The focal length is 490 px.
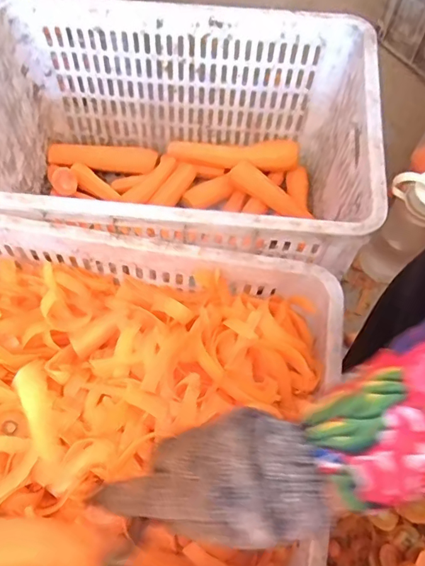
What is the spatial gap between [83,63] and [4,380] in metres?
0.512

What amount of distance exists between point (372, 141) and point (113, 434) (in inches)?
17.32

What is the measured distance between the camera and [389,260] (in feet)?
2.620

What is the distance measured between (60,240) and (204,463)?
0.357 metres

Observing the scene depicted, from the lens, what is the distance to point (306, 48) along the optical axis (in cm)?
73.0

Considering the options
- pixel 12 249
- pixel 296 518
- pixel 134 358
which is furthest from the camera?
pixel 12 249

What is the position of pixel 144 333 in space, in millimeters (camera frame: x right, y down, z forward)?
(-76, 57, 539)

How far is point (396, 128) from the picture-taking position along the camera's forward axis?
101.9 centimetres

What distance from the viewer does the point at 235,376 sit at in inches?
18.64

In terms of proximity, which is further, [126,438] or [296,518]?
[126,438]

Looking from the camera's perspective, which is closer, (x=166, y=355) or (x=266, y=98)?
(x=166, y=355)

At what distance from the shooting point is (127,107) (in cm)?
84.3

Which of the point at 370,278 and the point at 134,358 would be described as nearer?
the point at 134,358

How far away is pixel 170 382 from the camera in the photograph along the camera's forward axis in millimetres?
490

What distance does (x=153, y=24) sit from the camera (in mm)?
715

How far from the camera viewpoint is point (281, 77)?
2.534 ft

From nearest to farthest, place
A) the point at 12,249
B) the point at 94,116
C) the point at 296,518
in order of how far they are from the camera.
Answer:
the point at 296,518
the point at 12,249
the point at 94,116

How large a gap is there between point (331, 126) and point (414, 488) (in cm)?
67.2

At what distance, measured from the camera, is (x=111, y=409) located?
1.580 ft

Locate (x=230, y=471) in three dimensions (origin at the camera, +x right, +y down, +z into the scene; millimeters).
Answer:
(10, 107, 270)

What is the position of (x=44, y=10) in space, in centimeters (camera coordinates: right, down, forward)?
(-23.4, -37.5, 71.0)

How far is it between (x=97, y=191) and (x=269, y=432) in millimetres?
662

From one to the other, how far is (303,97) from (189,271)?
394mm
